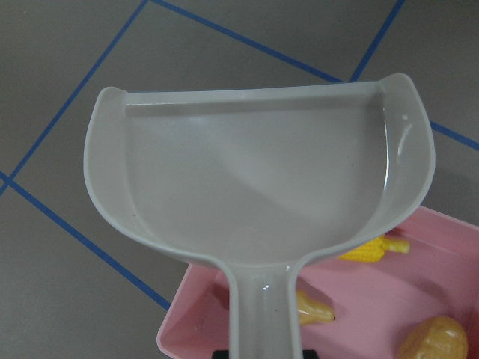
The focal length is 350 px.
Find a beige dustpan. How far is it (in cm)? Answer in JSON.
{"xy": [254, 180], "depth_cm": 24.8}
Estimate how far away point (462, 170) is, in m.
0.45
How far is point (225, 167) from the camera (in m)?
0.25
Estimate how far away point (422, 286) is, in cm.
41.8
